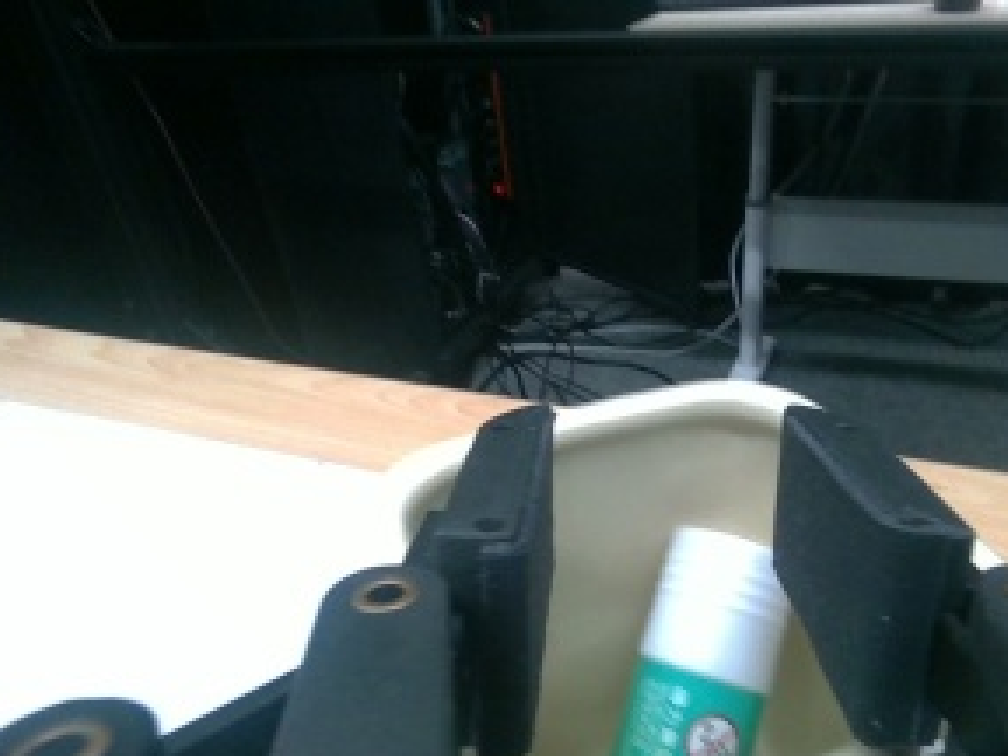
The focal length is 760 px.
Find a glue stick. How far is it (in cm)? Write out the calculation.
Position in the image: (715, 624)
Endpoints: (637, 673), (759, 703)
Span in the image = √((759 - 637)² + (703 - 673)²) = 126 px
True span ≈ 1.9 cm
Depth = focal length · true span / span in the image = 760 · 1.9 / 126 = 11.5 cm
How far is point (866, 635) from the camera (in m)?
0.08
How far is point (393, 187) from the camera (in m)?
1.34
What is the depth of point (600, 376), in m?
1.70
